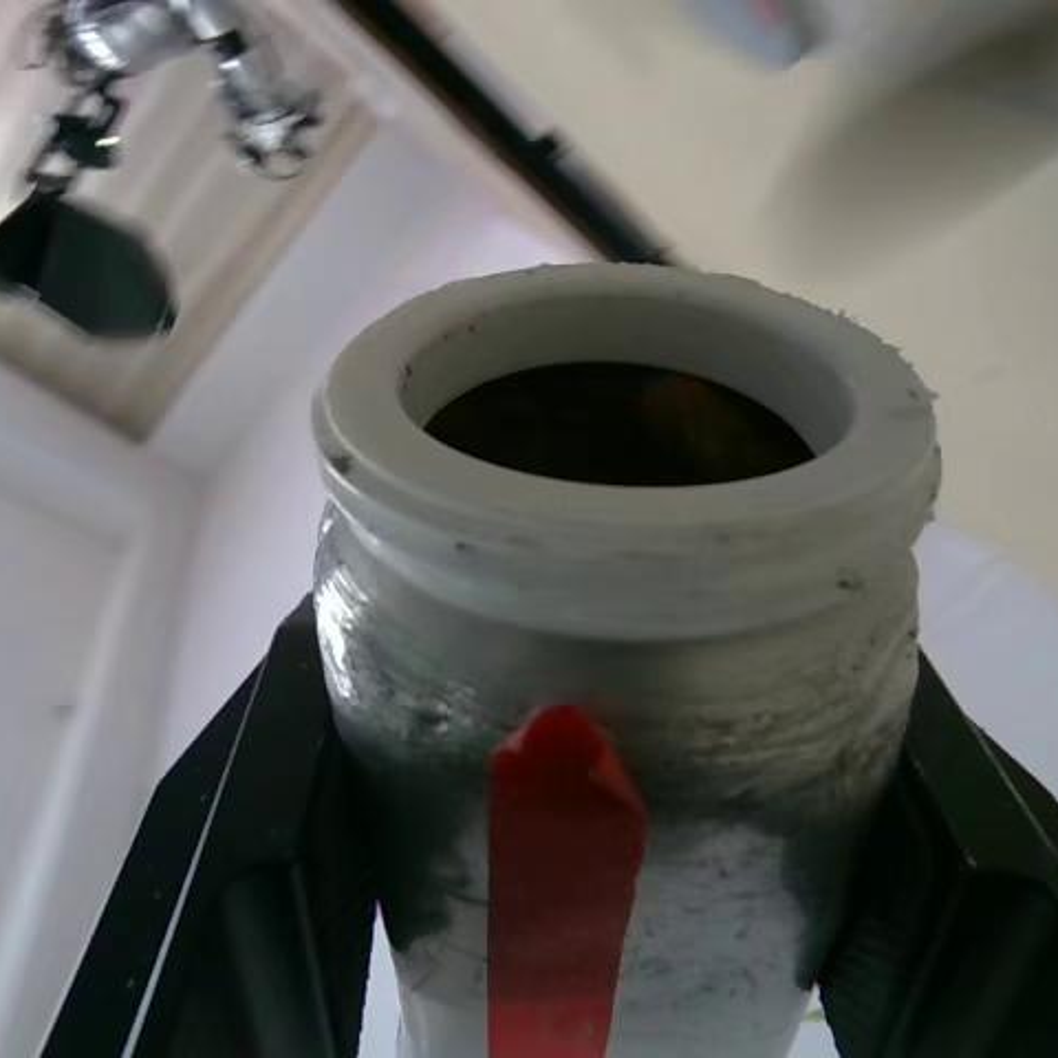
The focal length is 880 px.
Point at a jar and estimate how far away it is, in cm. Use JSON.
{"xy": [726, 622], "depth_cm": 5.3}
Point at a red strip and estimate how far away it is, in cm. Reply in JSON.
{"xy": [545, 882], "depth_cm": 5.9}
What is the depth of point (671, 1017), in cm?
6.8
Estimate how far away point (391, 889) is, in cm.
7.1
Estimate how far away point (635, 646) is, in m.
0.05
